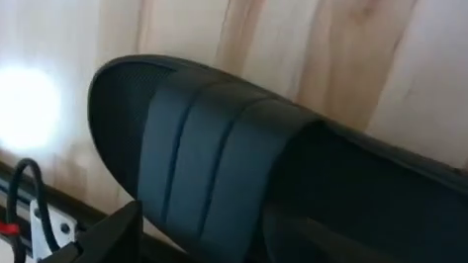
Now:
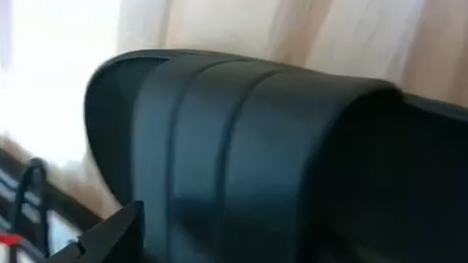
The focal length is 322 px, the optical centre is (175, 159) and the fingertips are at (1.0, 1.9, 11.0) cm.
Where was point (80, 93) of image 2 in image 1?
[62, 96]
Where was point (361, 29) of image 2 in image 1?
[275, 53]
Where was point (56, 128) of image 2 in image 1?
[40, 130]
